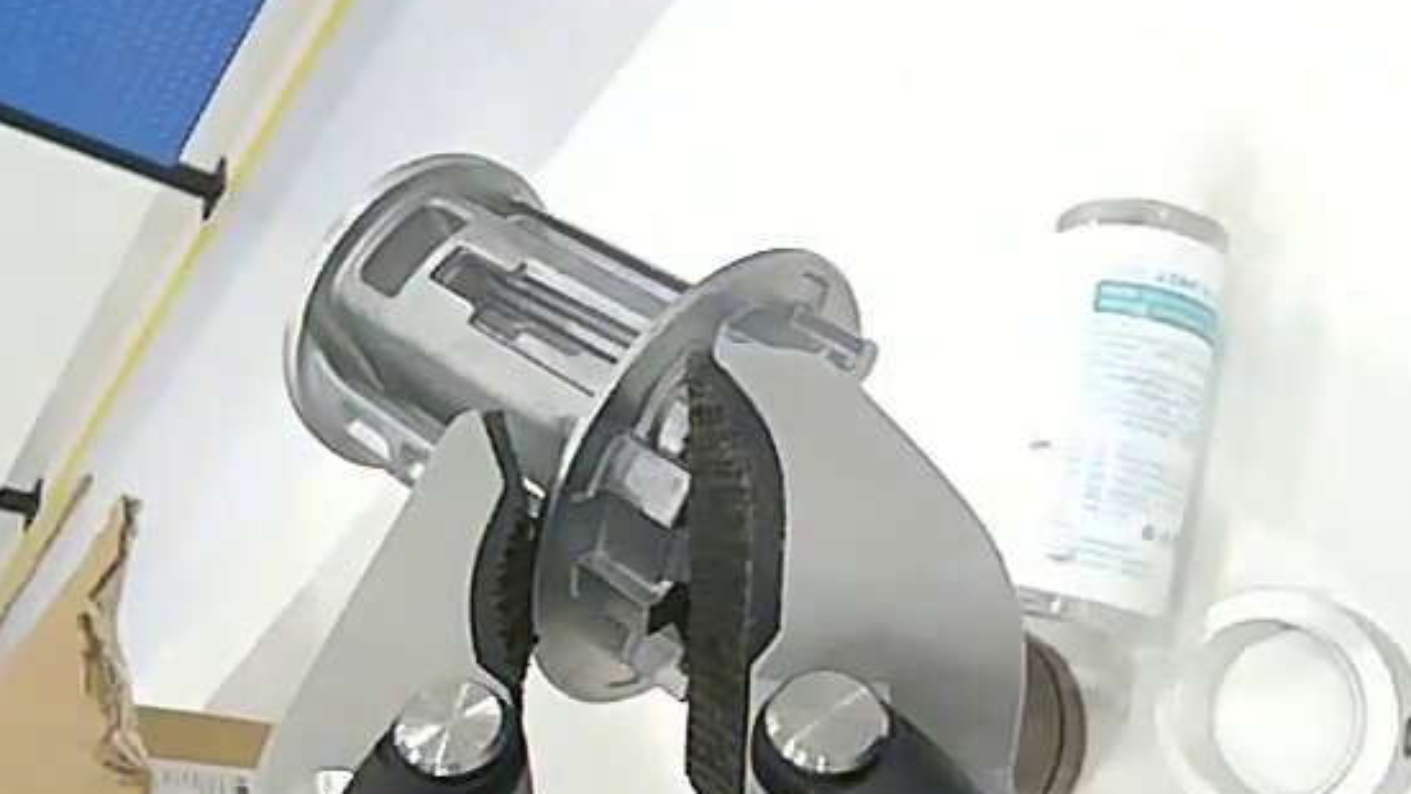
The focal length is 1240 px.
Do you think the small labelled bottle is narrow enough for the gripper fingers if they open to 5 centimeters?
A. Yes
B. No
A
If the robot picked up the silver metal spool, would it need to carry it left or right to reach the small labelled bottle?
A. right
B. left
A
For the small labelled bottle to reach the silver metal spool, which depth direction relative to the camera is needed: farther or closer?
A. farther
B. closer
B
